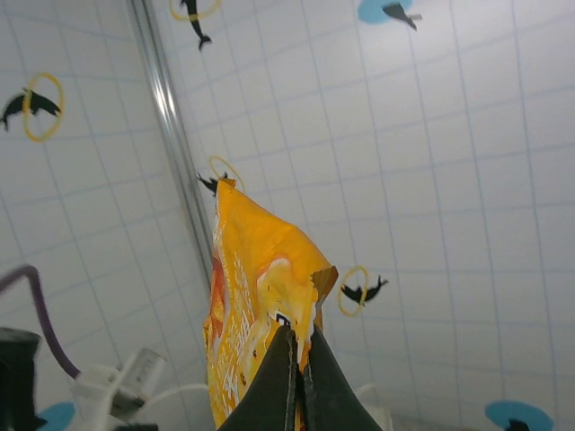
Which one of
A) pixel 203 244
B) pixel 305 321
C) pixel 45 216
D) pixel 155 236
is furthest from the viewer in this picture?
pixel 203 244

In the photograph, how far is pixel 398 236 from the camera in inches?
22.50

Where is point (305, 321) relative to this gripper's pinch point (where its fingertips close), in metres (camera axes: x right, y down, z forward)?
(0.001, -0.011, -0.015)

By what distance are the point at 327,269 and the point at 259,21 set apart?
61.8 cm

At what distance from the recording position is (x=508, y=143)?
462 mm

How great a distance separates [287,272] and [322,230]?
55.1 centimetres

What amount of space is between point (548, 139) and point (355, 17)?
1.030ft

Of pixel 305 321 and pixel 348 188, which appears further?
pixel 348 188

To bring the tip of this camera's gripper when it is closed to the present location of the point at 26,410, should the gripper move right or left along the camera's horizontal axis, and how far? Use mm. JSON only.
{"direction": "left", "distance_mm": 153}

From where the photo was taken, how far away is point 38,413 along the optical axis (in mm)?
513

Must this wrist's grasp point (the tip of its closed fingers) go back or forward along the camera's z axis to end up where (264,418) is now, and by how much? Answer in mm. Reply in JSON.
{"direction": "back", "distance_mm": 40}

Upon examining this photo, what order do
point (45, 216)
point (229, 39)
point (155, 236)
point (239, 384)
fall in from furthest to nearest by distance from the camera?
point (155, 236) > point (229, 39) > point (45, 216) > point (239, 384)

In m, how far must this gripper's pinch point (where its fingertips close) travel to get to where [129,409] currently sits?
0.22

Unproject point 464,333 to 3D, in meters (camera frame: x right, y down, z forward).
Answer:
(0.276, 0.188, 0.557)

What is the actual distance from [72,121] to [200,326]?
478mm

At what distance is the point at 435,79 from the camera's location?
0.49 metres

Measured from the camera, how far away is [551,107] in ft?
1.41

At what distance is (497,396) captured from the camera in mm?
556

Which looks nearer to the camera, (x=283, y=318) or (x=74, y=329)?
(x=283, y=318)

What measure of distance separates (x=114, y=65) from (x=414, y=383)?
807 millimetres

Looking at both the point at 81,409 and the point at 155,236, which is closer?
the point at 81,409

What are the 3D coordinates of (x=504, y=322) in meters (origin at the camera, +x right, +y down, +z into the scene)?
(0.320, 0.160, 0.522)

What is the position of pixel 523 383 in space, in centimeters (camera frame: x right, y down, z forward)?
(35.4, 25.6, 52.9)

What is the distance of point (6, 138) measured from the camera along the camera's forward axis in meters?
0.51

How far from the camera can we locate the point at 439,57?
1.565ft

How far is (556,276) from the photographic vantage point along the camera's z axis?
47.1cm

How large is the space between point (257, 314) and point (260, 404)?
5.4 cm
